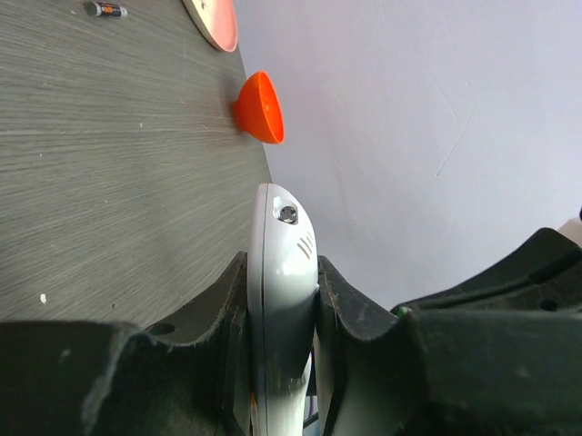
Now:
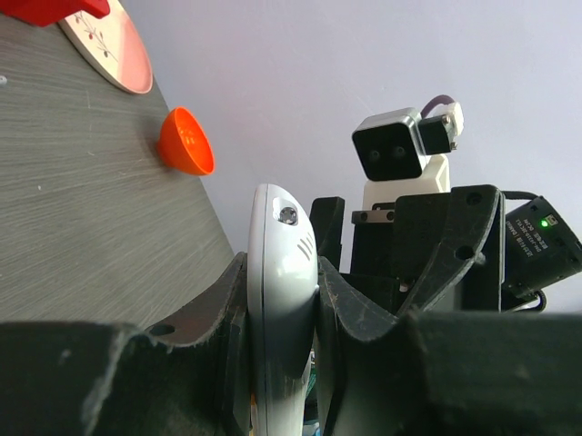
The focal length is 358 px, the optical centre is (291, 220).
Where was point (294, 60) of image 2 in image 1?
[380, 41]
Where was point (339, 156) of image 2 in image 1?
[407, 148]
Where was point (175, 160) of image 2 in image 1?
[250, 123]
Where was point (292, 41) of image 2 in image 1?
[381, 21]
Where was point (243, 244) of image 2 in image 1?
hidden
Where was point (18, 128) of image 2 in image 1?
[130, 63]
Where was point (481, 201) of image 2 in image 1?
moved
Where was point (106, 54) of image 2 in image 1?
[203, 7]
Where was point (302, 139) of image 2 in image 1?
[372, 124]
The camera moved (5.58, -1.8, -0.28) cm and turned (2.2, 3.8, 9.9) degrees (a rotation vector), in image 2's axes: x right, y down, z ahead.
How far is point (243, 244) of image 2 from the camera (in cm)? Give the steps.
Match in image 1: hidden, so can't triangulate
Estimated depth ~ 72.9 cm
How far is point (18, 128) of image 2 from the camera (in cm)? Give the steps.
Match in image 1: (130, 63)
Lens distortion: small
Corrected for the turn = (130, 63) rotated by (-2.2, -3.8, -9.9) degrees = (79, 106)
Shift in x = 79 - 18 = 61 px
Pixels from centre = 79 - 291 = -212 px
Depth = (focal length * move right - pixels from centre * move ahead) / shift = (358 * 5.58 - (-212) * (-0.28)) / 61 = (1997.64 - 59.36) / 61 = 1938.28 / 61 = 31.8 cm
